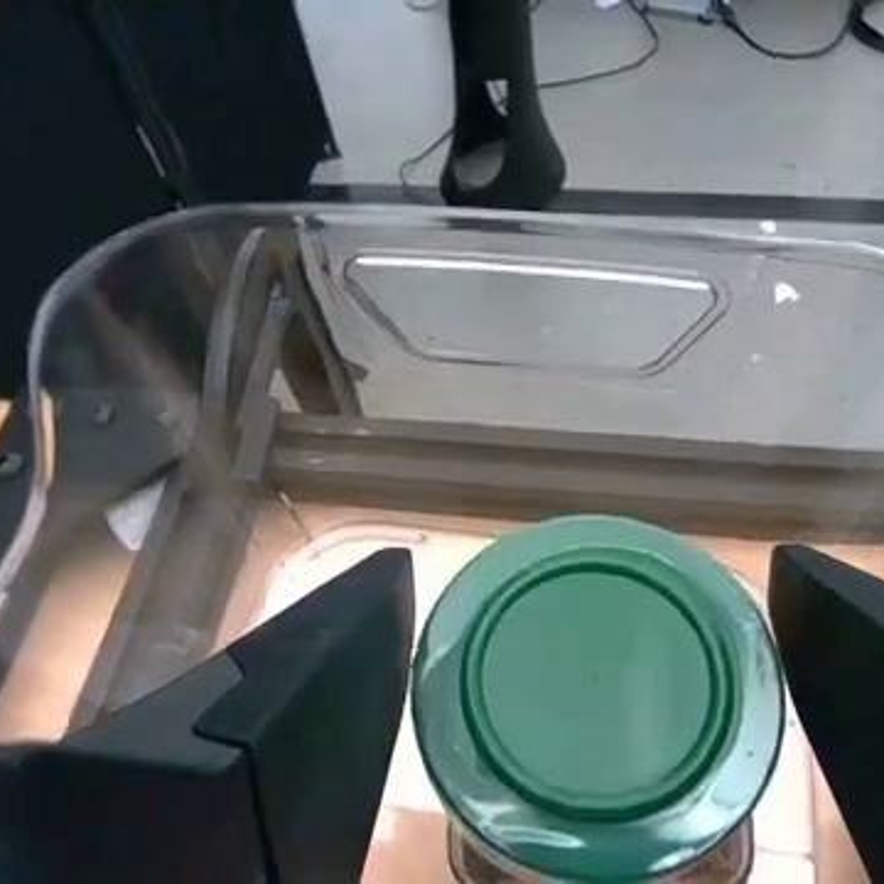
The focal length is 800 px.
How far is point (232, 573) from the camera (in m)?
0.229
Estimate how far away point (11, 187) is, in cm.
91.2
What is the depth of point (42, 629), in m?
0.216
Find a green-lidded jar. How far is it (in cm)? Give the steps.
Position in the image: (602, 688)
Edges: (411, 699), (784, 699)
Size in pixels = 784 - 411 = 373 px
Physical size ~ 3.9 cm
Distance from the camera = focal length * physical size / size in pixels = 800 * 3.9 / 373 = 8.4 cm
